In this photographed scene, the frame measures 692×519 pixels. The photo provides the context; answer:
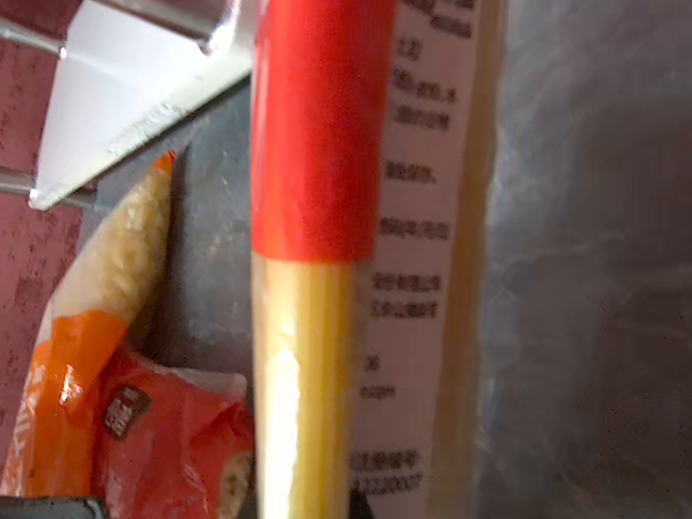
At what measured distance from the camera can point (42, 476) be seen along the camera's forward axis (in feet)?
1.01

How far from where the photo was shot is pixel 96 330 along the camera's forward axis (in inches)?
13.34

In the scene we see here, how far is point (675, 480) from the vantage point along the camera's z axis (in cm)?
13.8

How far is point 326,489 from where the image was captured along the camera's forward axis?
0.225 ft

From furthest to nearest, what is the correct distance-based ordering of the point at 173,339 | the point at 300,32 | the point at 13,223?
the point at 13,223 > the point at 173,339 > the point at 300,32

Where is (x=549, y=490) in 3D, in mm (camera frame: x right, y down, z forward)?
(52, 56, 160)

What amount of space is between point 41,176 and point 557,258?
0.54m

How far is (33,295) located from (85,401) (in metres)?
0.42

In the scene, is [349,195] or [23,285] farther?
[23,285]

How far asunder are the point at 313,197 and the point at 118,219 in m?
0.37

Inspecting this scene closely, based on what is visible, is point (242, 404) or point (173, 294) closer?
point (242, 404)

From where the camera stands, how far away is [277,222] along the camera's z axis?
0.07m

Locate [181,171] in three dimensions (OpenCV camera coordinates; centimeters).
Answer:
(-12.9, -6.4, 42.2)

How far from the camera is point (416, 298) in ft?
0.29

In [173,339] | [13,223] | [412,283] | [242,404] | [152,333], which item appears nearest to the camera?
[412,283]

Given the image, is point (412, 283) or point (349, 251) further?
point (412, 283)

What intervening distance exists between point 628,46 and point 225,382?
215 millimetres

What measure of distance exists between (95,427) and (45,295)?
0.44 metres

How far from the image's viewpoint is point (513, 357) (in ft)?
0.57

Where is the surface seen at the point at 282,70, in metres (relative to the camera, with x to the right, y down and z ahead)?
(-0.007, -0.020, 0.063)

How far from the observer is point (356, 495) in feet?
0.29

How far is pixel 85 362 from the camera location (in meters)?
0.33

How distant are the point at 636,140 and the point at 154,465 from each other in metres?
0.24
